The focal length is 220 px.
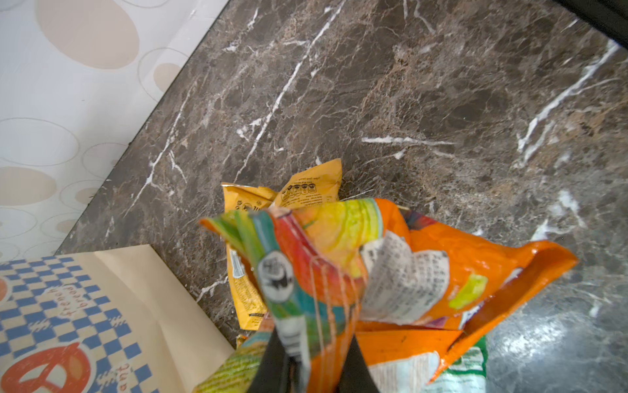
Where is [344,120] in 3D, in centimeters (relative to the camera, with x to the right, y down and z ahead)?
(3.6, -7.9, 24.7)

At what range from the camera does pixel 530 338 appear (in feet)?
0.565

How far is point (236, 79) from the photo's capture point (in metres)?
0.320

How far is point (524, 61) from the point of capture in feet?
0.603

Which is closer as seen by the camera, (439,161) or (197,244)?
(439,161)

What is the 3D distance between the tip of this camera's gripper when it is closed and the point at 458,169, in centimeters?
18.3

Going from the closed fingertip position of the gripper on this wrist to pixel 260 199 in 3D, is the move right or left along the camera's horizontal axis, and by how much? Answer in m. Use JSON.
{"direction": "left", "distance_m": 0.058}

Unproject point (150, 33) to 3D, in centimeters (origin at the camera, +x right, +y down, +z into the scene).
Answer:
(-25.9, -24.1, 35.1)

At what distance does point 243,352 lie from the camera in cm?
10.4

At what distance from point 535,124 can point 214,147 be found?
1.192 ft

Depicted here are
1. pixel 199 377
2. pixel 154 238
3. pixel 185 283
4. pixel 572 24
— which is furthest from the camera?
pixel 154 238

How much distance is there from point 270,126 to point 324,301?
261 millimetres

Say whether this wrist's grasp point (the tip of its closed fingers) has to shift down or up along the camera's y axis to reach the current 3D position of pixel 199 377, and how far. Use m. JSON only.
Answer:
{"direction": "down", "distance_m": 0.122}

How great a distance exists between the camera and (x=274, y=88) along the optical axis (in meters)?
0.291

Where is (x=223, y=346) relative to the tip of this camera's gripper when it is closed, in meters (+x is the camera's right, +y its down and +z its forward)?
(-0.114, 0.128, 0.184)

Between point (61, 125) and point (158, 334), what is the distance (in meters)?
0.396

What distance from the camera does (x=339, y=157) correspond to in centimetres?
24.7

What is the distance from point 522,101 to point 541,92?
13mm

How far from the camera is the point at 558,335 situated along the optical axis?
6.53 inches

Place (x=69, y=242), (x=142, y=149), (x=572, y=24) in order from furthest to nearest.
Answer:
(x=69, y=242) → (x=142, y=149) → (x=572, y=24)

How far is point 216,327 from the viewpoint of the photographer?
0.984ft

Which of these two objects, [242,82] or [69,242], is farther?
[69,242]

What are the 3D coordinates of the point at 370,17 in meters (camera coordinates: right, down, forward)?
(0.064, -0.182, 0.242)

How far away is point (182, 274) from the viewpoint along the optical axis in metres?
0.340

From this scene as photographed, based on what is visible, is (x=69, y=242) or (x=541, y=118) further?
(x=69, y=242)

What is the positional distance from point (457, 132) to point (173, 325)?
0.357 metres

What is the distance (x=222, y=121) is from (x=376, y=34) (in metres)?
0.229
